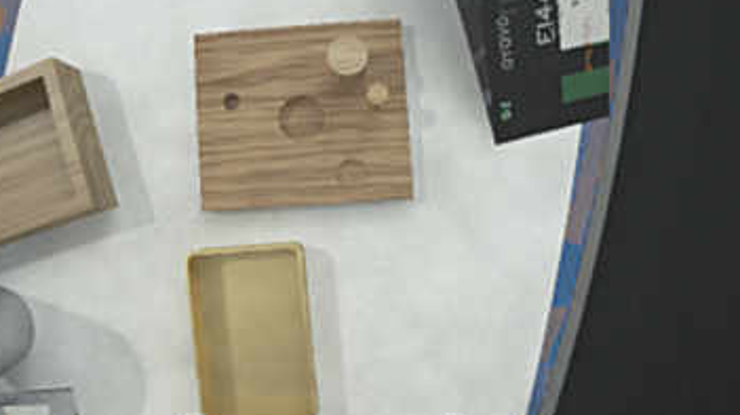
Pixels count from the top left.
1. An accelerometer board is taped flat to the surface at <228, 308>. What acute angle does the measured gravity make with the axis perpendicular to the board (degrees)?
0
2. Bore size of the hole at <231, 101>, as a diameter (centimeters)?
1
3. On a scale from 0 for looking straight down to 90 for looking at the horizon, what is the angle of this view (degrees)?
2
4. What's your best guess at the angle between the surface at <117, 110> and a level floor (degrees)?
0
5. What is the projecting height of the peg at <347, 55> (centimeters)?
3
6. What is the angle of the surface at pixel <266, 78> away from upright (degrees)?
90
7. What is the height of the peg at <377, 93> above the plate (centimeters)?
3
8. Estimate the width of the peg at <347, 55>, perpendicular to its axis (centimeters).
2
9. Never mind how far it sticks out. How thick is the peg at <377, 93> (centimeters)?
1
